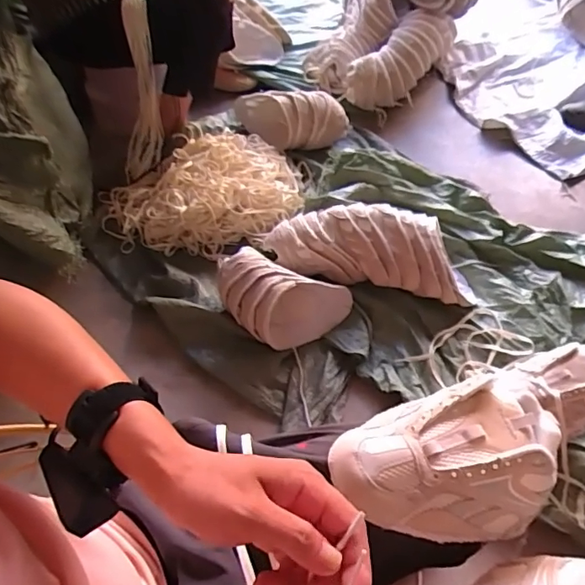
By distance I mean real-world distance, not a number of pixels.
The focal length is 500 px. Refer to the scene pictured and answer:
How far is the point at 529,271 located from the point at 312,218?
51.6cm

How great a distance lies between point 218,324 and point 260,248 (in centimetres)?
20.5

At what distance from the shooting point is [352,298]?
3.554 ft

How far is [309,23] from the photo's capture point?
1.734m

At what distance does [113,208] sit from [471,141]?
1.017 metres

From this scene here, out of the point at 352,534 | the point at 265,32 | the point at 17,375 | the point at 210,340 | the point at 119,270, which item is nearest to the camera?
the point at 352,534

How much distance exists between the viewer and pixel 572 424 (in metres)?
0.882

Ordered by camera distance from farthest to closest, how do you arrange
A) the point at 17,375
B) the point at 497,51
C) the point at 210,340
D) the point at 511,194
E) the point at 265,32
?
1. the point at 497,51
2. the point at 265,32
3. the point at 511,194
4. the point at 210,340
5. the point at 17,375

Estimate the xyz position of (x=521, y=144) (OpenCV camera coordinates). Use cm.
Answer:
(65.2, -42.0, 142.0)

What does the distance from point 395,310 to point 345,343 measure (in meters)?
0.141

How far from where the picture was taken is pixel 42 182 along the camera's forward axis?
0.916m

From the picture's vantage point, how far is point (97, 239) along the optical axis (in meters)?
1.179

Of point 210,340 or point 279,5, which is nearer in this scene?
point 210,340

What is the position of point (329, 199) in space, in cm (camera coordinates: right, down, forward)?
(8.8, -22.4, 120.4)

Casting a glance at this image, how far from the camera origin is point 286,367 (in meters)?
1.029

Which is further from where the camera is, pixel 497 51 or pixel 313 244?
pixel 497 51

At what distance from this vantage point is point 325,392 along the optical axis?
0.994m

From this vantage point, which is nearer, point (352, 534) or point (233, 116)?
point (352, 534)

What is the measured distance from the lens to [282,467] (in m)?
0.310

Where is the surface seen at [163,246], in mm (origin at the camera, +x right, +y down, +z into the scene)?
(-302, -107, 1165)

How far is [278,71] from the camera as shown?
154.6cm

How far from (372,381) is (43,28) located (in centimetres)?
110.8

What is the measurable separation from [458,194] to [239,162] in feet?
1.812
